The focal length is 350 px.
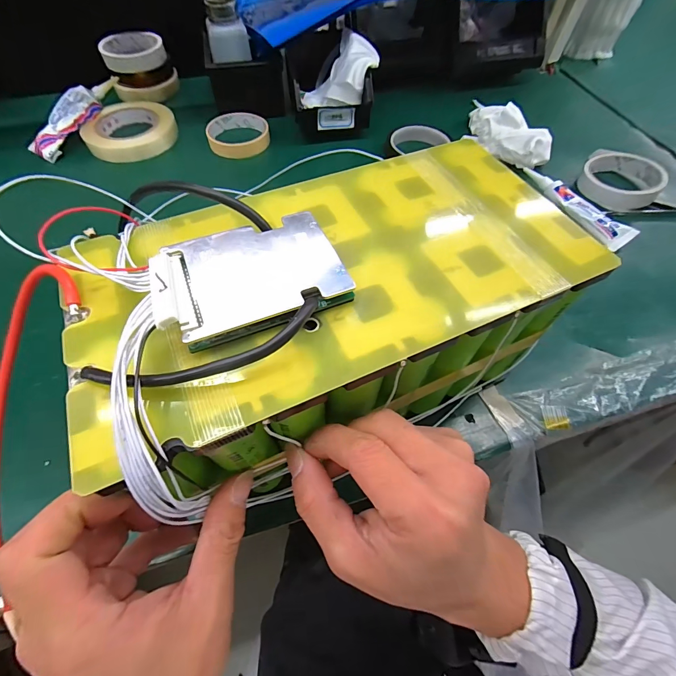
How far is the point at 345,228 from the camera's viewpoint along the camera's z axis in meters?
0.20

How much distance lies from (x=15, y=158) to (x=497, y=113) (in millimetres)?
697

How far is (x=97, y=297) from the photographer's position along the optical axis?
0.574ft

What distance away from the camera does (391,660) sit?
30.3cm

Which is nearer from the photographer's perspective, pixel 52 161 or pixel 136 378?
pixel 136 378

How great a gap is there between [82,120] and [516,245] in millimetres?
588

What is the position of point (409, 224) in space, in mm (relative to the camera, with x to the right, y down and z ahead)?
(42, -67, 205)

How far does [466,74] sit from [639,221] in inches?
13.96

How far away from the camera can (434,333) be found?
16.4 centimetres

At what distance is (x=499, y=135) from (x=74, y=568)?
0.58 metres

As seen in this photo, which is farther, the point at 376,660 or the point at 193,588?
the point at 376,660

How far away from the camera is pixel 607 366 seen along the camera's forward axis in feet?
1.02

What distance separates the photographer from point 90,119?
1.583 ft

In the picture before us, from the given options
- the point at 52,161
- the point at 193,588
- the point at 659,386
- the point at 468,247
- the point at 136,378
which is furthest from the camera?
the point at 52,161

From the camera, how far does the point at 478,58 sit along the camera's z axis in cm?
54.0

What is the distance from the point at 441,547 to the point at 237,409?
97mm

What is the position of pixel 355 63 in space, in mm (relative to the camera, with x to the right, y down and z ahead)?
(23, -365, 462)

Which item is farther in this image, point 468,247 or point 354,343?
point 468,247

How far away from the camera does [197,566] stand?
0.534 ft

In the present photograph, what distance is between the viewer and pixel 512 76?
1.931 feet

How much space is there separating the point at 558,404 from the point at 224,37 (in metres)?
0.58

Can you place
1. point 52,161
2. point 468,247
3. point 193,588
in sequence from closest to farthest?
point 193,588, point 468,247, point 52,161

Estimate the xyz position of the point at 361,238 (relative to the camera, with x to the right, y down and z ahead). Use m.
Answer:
(0.013, -0.057, 0.198)
